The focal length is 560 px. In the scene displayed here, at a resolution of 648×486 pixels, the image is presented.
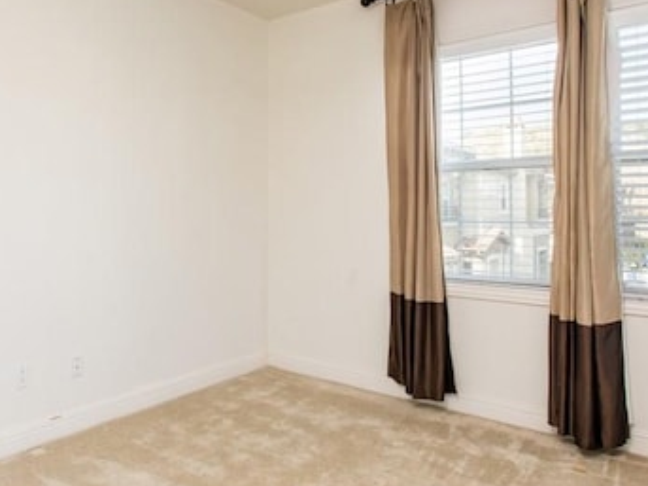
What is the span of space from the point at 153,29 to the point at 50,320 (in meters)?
1.85

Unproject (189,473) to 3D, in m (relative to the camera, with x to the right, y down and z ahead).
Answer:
(-0.62, 1.04, 2.58)

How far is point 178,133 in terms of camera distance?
3560 millimetres

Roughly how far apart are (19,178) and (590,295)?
2.91m

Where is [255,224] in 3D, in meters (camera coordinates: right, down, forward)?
(-0.54, -0.15, 4.25)

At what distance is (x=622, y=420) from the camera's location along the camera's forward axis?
9.63ft

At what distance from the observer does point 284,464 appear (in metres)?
2.72

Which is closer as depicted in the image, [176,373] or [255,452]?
[255,452]

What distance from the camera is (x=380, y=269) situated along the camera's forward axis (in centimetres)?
383

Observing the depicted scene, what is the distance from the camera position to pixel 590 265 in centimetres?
292

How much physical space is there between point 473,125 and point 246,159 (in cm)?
164

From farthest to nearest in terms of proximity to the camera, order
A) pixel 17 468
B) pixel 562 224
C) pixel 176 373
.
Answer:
pixel 176 373 → pixel 562 224 → pixel 17 468

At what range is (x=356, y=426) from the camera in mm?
3232

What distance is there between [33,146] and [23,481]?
1583mm

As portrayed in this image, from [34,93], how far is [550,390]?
3.10m

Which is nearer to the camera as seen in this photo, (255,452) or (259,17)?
(255,452)

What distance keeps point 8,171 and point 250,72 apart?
204 cm

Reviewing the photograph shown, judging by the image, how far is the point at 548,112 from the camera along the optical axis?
10.6 feet

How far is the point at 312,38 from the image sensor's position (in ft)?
13.2

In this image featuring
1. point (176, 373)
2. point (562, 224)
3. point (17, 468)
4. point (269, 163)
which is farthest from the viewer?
point (269, 163)

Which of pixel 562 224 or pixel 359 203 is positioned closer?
pixel 562 224

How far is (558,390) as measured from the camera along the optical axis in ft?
10.1

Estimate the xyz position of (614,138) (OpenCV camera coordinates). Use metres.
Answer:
(1.48, -0.55, 3.01)
